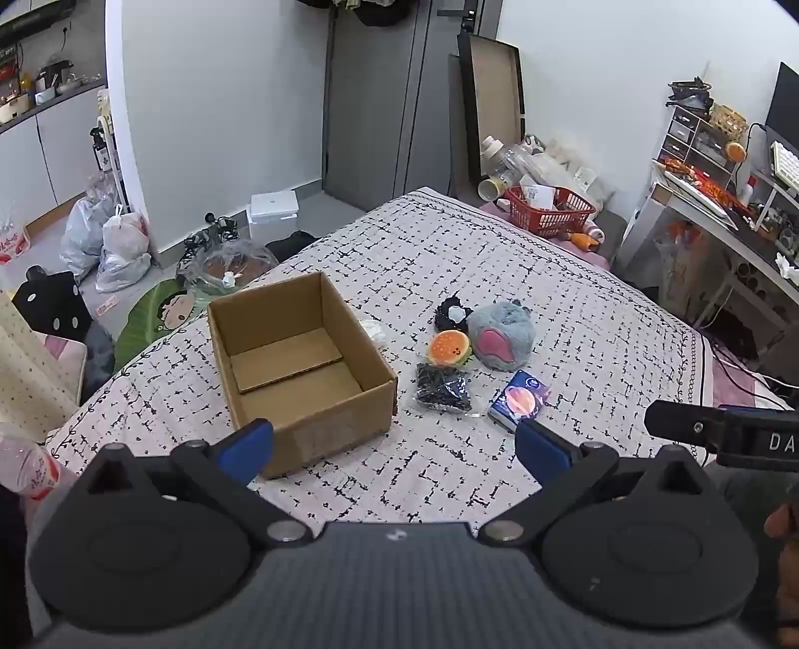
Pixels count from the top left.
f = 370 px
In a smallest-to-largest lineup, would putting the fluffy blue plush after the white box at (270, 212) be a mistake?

yes

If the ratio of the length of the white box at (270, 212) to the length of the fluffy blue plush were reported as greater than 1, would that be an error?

no

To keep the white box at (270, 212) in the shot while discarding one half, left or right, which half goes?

right

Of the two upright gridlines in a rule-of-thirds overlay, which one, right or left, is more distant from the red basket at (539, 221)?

left

